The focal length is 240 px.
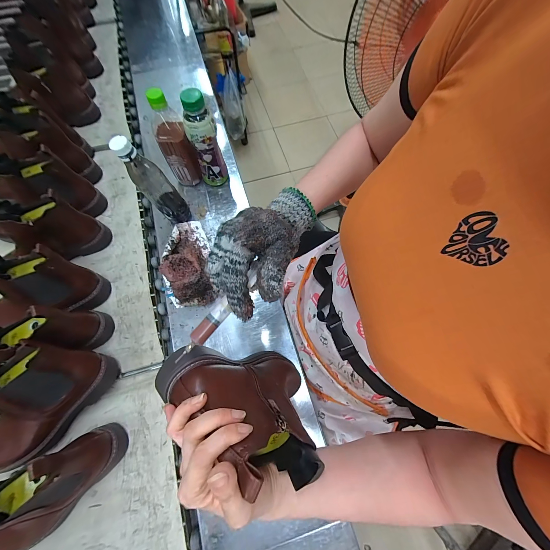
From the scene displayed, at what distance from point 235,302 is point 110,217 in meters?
0.555

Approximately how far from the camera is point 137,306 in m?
0.528

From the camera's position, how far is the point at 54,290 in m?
0.453

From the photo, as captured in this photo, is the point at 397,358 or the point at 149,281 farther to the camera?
the point at 149,281

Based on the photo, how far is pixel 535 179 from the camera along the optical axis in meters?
0.130

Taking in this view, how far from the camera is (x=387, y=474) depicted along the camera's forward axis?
0.806ft

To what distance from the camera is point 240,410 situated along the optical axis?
226 millimetres

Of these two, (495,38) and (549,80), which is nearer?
(549,80)

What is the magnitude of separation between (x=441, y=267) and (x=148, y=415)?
53.6 cm

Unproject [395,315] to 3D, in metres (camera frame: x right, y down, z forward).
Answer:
(0.100, 0.034, 0.199)

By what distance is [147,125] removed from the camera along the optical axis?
2.207ft

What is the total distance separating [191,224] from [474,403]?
557mm

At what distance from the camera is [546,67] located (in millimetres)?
129

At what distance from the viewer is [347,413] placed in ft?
1.405

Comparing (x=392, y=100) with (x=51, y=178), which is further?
(x=51, y=178)

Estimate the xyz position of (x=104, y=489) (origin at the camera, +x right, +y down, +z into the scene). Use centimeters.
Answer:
(-29.6, 37.3, 41.7)

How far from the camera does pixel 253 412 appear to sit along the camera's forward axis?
23.4cm

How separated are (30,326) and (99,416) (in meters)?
0.206

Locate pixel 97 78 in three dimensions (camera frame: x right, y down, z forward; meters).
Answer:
(-0.578, -0.640, 0.782)

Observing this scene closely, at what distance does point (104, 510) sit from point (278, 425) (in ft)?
1.387

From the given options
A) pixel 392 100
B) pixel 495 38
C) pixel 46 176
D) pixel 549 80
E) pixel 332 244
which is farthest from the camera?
pixel 46 176

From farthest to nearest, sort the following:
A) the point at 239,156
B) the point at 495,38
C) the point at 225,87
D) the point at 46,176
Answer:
the point at 239,156 > the point at 225,87 > the point at 46,176 > the point at 495,38

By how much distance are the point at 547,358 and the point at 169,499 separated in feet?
1.803
